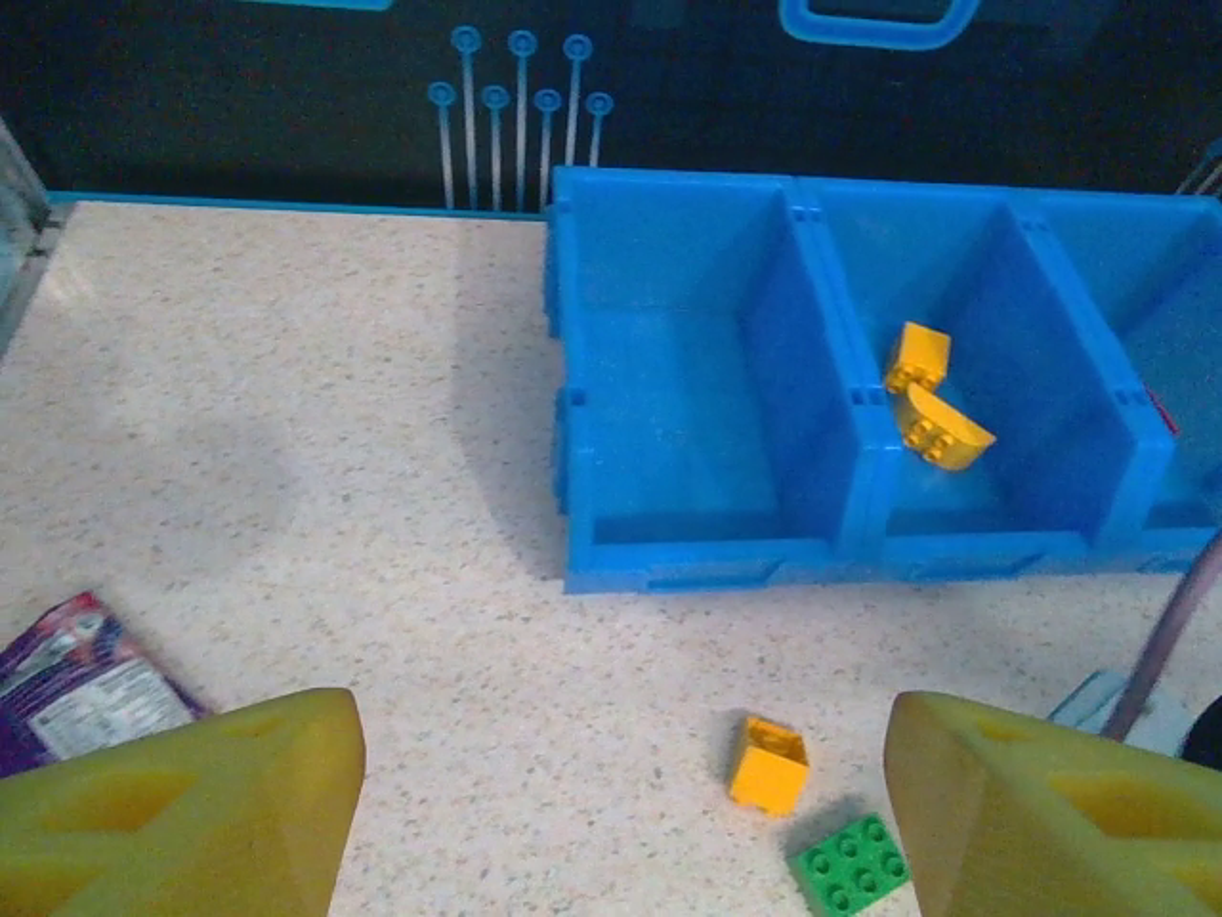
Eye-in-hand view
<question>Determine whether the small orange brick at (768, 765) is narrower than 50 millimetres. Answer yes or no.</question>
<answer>Yes.</answer>
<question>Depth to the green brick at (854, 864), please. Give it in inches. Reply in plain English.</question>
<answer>From the viewpoint of this photo, the green brick at (854, 864) is 13.6 inches away.</answer>
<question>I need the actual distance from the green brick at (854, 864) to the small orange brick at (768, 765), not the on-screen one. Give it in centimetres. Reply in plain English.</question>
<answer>The straight-line distance between the green brick at (854, 864) and the small orange brick at (768, 765) is 5.8 centimetres.</answer>
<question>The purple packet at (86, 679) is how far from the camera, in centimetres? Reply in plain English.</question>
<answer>From where the picture was taken, the purple packet at (86, 679) is about 34.2 centimetres away.</answer>
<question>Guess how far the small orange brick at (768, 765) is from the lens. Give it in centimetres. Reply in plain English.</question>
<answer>Relative to the camera, the small orange brick at (768, 765) sits at a depth of 35.8 centimetres.</answer>
